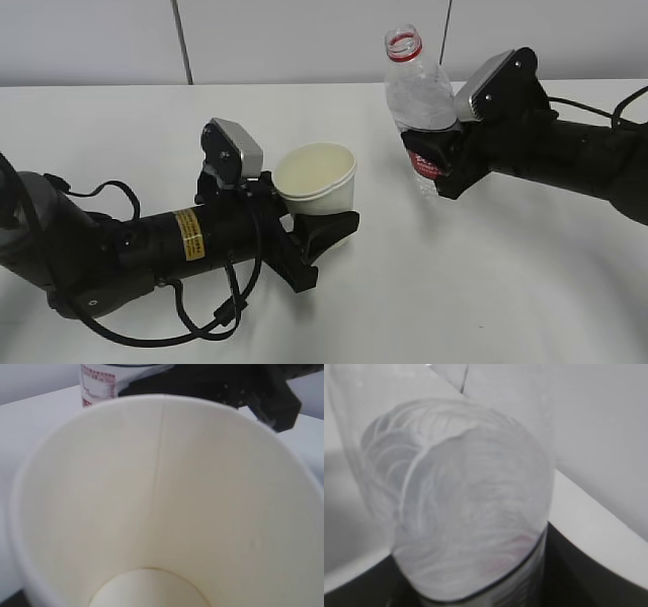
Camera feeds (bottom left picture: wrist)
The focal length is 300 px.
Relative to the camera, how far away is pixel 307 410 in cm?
59.2

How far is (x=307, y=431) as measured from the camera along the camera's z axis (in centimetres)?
49.7

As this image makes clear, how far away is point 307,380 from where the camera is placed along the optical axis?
570 millimetres

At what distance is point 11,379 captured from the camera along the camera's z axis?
42.2 centimetres

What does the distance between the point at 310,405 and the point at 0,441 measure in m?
0.542

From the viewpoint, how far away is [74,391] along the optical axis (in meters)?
0.503

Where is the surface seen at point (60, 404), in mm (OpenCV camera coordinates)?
(-155, -124, 446)

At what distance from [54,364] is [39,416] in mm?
138

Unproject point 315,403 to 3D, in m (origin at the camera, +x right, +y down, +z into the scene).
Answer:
(0.292, -0.157, 0.578)

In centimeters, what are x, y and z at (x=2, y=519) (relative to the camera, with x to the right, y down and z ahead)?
(-12.4, 2.6, 22.9)

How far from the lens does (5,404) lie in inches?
16.33

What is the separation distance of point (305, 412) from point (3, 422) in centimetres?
53.5

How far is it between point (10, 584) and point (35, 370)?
1.228 feet

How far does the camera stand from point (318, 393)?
568mm

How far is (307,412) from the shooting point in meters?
0.593

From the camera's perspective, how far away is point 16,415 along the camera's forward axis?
1.279 ft

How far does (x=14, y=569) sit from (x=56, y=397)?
34.6 cm
